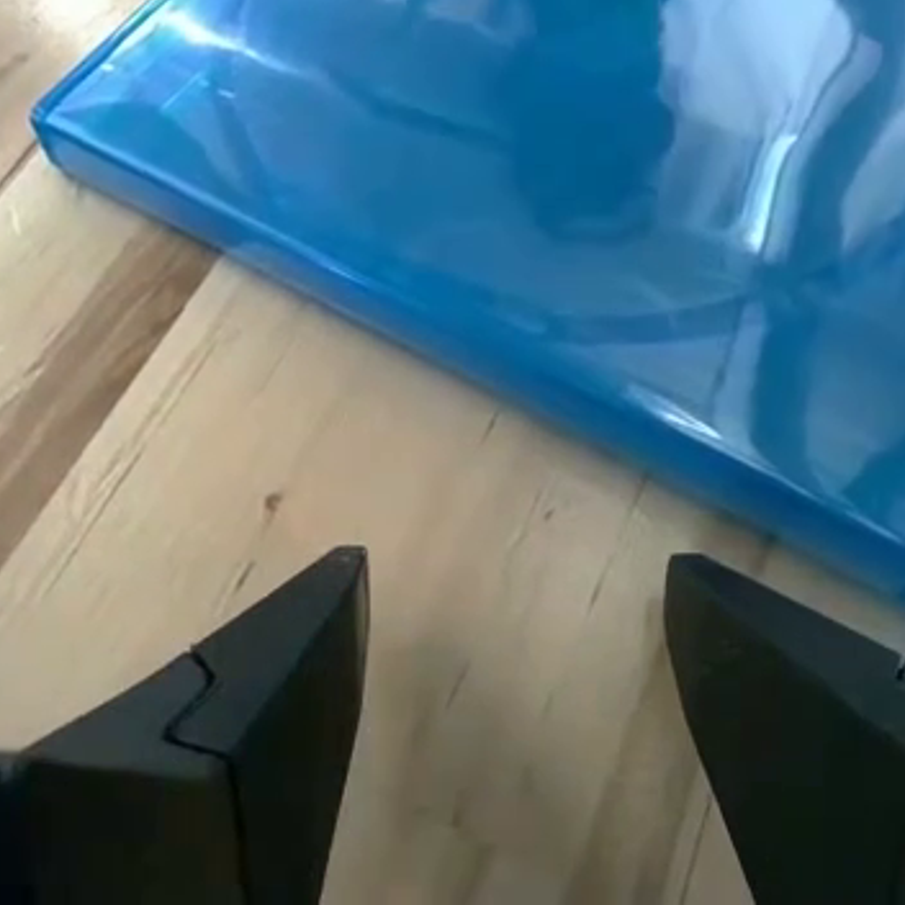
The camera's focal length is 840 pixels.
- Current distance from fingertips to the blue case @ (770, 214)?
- Approx. 67 millimeters.
